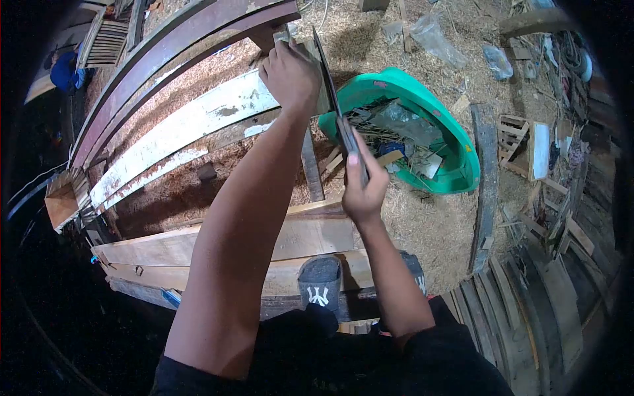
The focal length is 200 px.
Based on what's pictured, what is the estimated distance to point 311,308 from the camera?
1.468 feet

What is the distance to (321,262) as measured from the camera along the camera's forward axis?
1.540ft

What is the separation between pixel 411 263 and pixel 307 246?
0.925 feet

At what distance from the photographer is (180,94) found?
725 millimetres

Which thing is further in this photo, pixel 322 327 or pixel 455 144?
pixel 455 144

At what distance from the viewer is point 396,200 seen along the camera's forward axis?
0.983 m

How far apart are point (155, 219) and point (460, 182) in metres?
1.812

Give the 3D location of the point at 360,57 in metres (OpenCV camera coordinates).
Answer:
(0.180, -0.647, 0.706)

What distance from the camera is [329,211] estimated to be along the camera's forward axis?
435 millimetres

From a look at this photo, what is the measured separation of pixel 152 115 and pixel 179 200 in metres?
0.547

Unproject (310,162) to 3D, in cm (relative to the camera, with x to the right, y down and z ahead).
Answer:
(-2.1, -8.9, 42.9)

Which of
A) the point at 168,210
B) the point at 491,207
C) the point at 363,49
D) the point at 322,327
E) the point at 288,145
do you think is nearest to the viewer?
the point at 288,145

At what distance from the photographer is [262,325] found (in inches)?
19.10

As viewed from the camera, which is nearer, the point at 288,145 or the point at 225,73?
the point at 288,145

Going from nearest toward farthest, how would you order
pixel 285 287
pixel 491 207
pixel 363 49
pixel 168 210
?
pixel 285 287, pixel 363 49, pixel 491 207, pixel 168 210

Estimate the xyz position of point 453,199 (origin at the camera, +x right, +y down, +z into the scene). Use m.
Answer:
(0.734, -0.027, 0.943)

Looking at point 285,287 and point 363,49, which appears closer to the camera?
point 285,287

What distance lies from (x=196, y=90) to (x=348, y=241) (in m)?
0.929

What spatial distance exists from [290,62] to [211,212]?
24.9 cm

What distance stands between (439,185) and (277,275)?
32.15 inches

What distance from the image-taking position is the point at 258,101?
0.344m

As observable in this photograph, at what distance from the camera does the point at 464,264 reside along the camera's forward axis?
3.609 ft

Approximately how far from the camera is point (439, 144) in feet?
2.518
